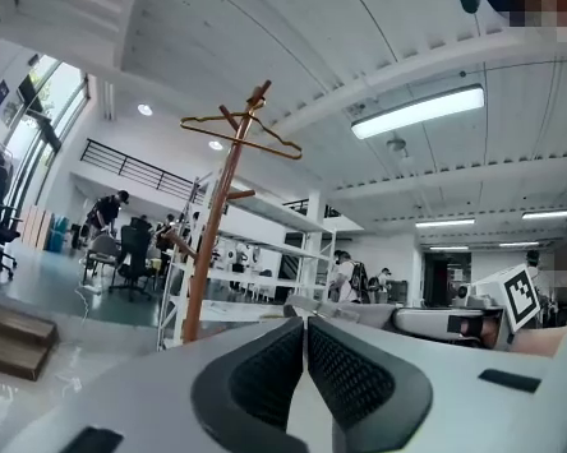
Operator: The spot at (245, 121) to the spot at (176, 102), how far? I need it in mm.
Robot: I get 2073mm.
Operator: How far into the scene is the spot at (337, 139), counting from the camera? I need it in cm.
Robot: The spot at (337, 139) sits about 235.8cm away.
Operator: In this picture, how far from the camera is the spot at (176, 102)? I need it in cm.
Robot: It's about 187.3cm away.
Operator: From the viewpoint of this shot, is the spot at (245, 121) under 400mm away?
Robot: No
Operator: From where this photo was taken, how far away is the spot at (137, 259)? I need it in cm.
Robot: Its depth is about 243.3cm.
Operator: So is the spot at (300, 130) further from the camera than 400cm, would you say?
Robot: No
